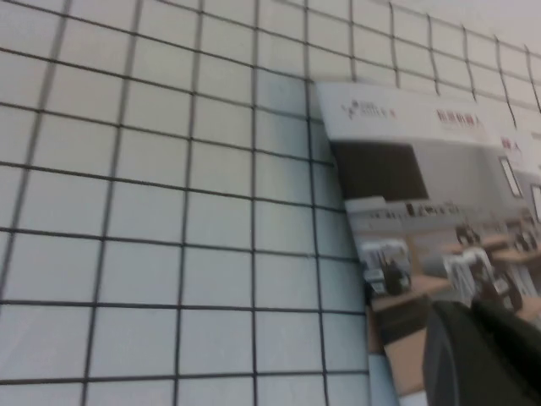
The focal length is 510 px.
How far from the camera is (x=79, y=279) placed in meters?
0.305

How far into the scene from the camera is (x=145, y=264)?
32.5 centimetres

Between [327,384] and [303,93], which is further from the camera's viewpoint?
[303,93]

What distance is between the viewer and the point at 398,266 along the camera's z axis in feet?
1.294

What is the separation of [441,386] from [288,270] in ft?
0.869

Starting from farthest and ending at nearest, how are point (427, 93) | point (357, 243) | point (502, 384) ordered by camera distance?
point (427, 93) → point (357, 243) → point (502, 384)

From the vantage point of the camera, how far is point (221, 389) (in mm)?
313

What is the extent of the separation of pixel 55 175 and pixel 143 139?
0.212 feet

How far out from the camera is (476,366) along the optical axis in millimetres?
83

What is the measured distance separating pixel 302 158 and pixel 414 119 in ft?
0.430

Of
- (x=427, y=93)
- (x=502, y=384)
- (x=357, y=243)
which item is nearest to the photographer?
(x=502, y=384)

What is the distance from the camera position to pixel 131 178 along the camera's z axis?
0.344 metres

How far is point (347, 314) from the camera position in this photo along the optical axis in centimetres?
37.0

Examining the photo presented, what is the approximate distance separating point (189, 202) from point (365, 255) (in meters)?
0.137

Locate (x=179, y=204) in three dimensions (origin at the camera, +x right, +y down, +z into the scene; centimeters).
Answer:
(-6.0, -0.4, 35.1)

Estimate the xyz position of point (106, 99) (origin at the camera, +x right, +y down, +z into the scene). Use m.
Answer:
(-0.113, -0.078, 0.360)

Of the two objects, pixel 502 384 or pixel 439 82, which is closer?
pixel 502 384

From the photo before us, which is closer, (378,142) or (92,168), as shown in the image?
(92,168)

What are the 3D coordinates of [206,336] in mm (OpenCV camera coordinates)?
(-38, 80, 322)

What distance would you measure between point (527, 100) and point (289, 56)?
0.287m

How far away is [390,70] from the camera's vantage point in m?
0.492

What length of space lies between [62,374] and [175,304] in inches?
2.91

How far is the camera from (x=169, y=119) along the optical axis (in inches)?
14.75
